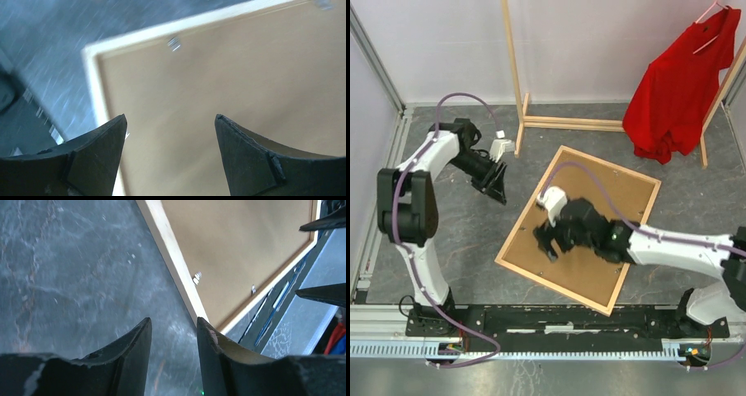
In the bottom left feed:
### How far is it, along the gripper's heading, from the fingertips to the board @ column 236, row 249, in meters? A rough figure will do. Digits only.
0.15

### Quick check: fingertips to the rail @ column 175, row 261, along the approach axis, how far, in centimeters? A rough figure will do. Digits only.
8

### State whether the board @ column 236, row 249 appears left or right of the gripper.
right

